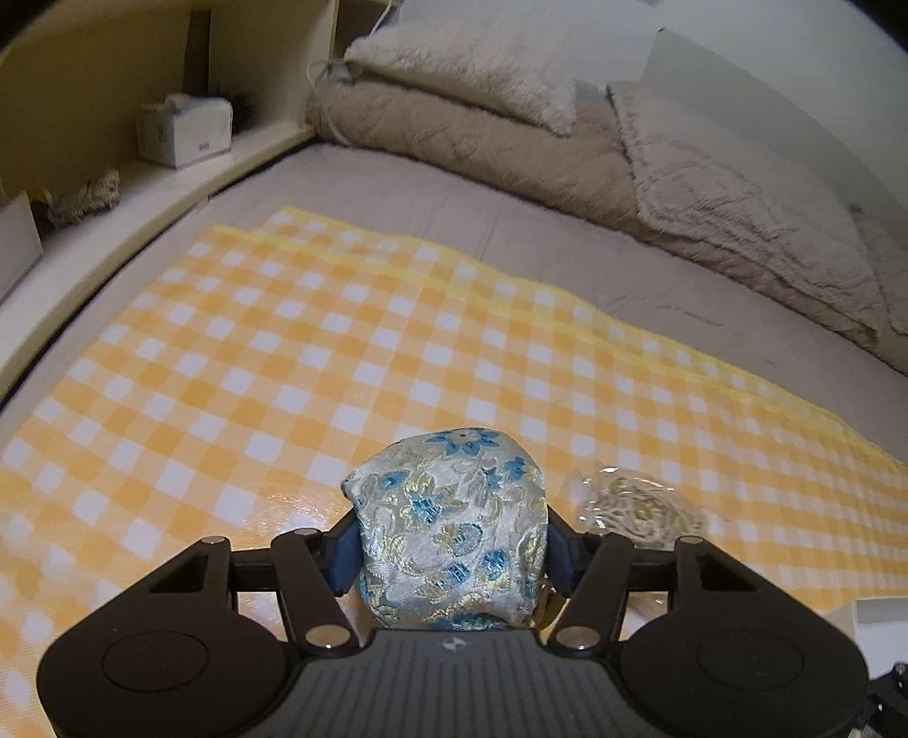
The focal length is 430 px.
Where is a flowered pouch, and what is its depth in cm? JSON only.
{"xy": [454, 523], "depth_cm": 11.9}
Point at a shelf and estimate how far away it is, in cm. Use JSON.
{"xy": [168, 177], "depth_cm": 35.8}
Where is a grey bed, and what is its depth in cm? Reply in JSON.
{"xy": [511, 227], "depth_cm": 47.7}
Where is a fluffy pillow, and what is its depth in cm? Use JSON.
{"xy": [471, 57], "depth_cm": 46.3}
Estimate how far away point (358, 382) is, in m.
0.268
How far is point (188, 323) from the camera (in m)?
0.258
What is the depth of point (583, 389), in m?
0.321
